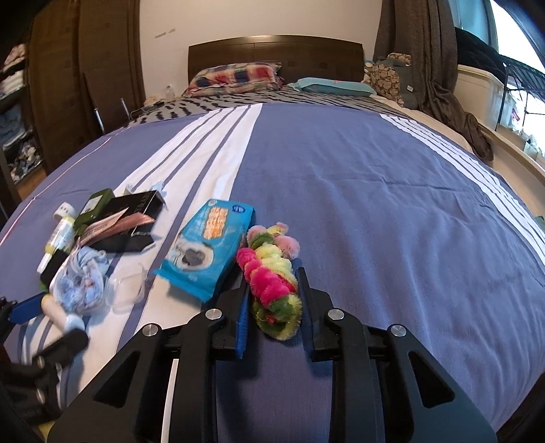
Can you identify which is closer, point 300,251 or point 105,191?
point 300,251

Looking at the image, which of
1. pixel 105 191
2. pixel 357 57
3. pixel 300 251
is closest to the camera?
pixel 300 251

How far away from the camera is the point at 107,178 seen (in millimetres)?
293

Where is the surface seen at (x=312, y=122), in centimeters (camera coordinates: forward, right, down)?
(44.8, 9.6, -24.0)

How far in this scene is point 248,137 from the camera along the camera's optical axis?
36.3cm

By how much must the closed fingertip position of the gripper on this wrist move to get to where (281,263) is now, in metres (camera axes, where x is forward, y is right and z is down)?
(-0.023, 0.004, -0.017)

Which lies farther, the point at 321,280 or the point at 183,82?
the point at 183,82

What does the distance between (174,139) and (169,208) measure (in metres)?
0.303

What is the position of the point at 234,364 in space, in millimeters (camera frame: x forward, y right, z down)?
(88, -19, 71)

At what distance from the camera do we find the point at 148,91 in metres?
1.481

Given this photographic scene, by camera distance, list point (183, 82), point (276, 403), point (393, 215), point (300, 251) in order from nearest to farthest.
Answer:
point (276, 403), point (300, 251), point (393, 215), point (183, 82)

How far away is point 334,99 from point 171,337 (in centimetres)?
120.7

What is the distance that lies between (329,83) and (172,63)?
140.5cm

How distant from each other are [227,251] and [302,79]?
4.720 feet

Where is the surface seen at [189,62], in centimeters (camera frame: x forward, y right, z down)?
(129.0, -70.2, -138.3)

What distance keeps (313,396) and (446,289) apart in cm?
12.2

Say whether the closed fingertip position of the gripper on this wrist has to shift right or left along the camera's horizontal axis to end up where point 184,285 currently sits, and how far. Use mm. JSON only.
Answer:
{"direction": "left", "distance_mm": 52}

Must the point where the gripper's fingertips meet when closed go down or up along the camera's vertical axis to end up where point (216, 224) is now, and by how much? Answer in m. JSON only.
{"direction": "up", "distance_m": 0.036}

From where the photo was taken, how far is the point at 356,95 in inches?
44.25

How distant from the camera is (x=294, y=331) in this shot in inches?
3.67

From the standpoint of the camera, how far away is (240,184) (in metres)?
0.227

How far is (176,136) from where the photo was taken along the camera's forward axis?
1.451 ft

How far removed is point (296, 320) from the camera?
9.0 cm

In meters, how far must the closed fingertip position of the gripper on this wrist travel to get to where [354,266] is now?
0.054

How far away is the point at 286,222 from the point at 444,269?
0.142 metres

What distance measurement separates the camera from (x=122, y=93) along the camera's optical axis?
119.1 centimetres

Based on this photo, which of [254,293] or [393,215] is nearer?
[254,293]
